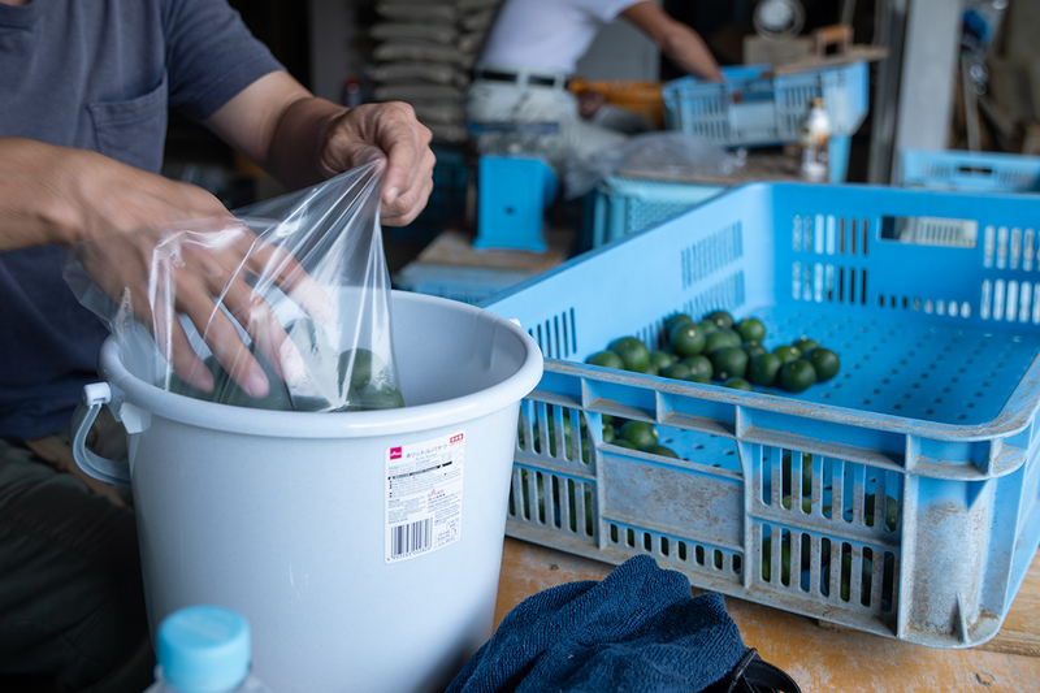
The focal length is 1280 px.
How much farther from the viewer is the blue plastic crate @ (766,104) than the clear plastic bag @ (258,299)? Roughly is fine.
Answer: 2.0 meters
How much larger is the depth of pixel (167,31) than that of the bucket rim @ (328,420)? Roughly is fine.
Answer: 0.5 meters
distance from camera to pixel (892,72)? Roughly is fine.
Answer: 3.9 meters
What's the depth to pixel (533,46)? Roughly is fine.
Answer: 2.9 meters
What is the depth value of pixel (44,202)? Roughly is fine.
Answer: 0.8 meters
